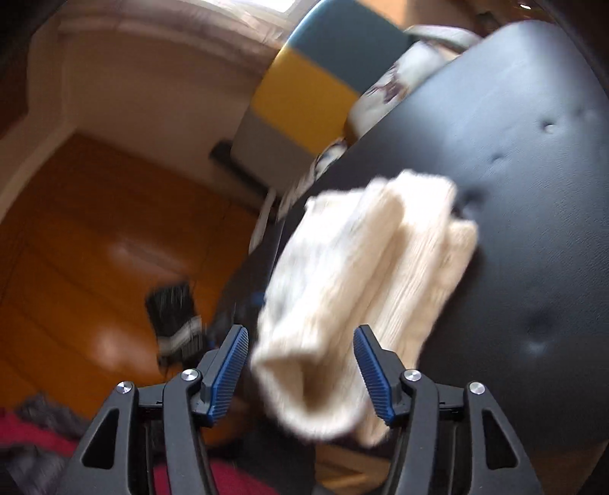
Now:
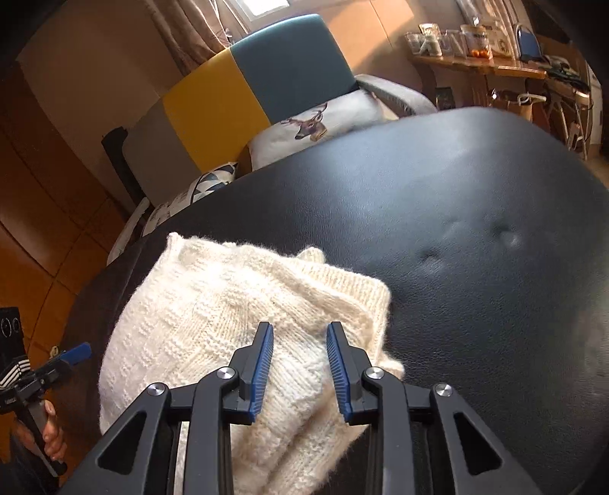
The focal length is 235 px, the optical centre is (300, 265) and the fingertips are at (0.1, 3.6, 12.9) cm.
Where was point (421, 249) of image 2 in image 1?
[488, 152]
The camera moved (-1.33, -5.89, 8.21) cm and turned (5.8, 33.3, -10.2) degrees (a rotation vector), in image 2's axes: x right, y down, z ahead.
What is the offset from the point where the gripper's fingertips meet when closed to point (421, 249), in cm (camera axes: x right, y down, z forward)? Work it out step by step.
Match in image 1: (488, 152)
Lens distortion: too large to triangulate
Depth ≈ 18.5 cm
Right of the camera ≈ 10.6 cm
Down from the camera ≈ -1.4 cm
Offset = (right, down, depth) − fingertips = (10.6, -1.4, 18.5) − (0.1, 3.6, 12.9) = (10.5, -5.0, 5.6) cm
Between the fingers? no
